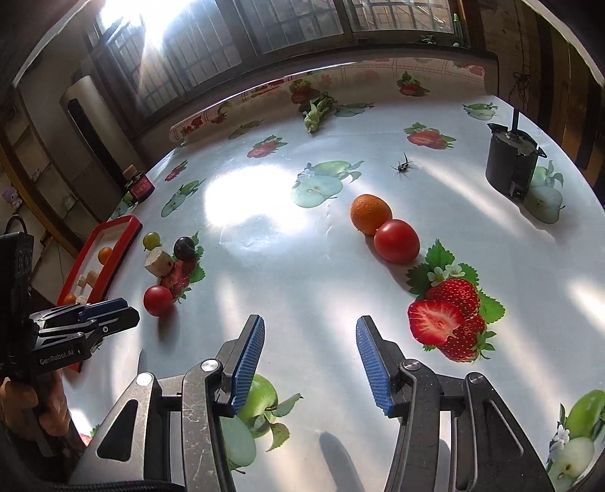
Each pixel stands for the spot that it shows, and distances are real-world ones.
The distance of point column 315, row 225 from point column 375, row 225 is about six centimetres.
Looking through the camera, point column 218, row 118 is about fifty-four centimetres away.
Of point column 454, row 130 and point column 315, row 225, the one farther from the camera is point column 454, row 130.
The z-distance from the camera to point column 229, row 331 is eighteen centimetres.
